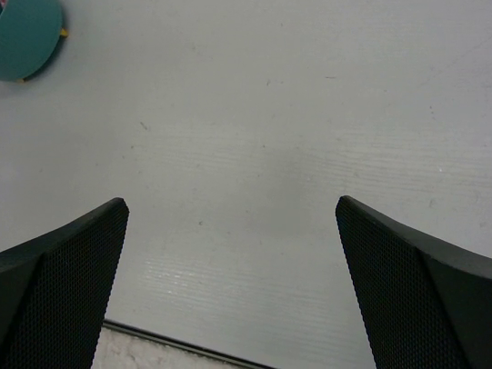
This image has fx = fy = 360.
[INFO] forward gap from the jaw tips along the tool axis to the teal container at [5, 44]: 0.279 meters.
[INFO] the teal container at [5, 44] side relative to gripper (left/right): Left.
